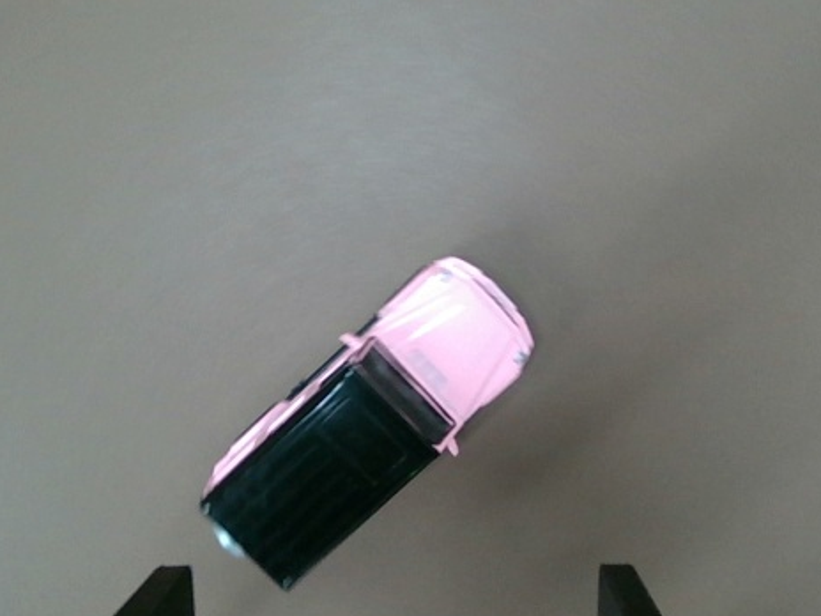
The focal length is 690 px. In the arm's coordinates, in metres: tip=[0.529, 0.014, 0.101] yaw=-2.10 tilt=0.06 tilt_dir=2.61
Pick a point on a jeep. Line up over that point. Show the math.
Jeep: at (374, 425)
Where the gripper would land: (409, 479)
Gap right in the picture ≈ -0.011 m
Gap up in the picture ≈ 0.018 m
Picture right, in the arm's axes = (cos(yaw), sin(yaw)) = (cos(-2.10), sin(-2.10)) = (-0.505, -0.863)
Picture up, in the arm's axes = (-sin(yaw), cos(yaw)) = (0.863, -0.505)
Move = gap right * picture right + gap up * picture up = -0.011 * (-0.505, -0.863) + 0.018 * (0.863, -0.505) = (0.021, 0.000) m
New position = tip + move = (0.529, 0.014) + (0.021, 0.000) = (0.550, 0.014) m
Length of the move = sqrt(0.021^2 + 0.000^2) = 0.021 m
Already lined up (within 0.02 m)? 0.021 >= 0.02, so no
